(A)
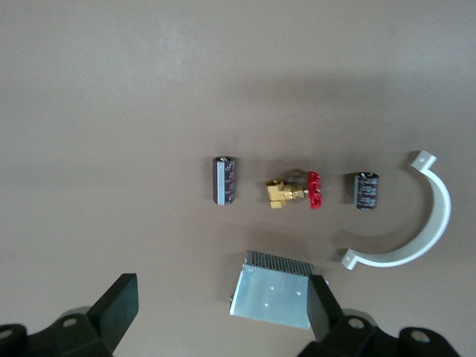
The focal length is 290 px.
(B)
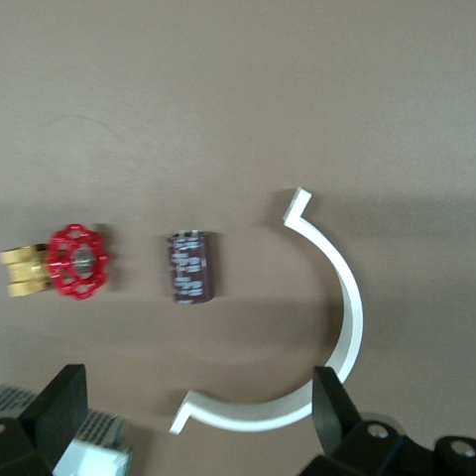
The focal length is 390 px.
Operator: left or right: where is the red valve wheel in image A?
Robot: right
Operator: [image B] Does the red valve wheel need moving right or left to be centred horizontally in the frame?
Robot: right
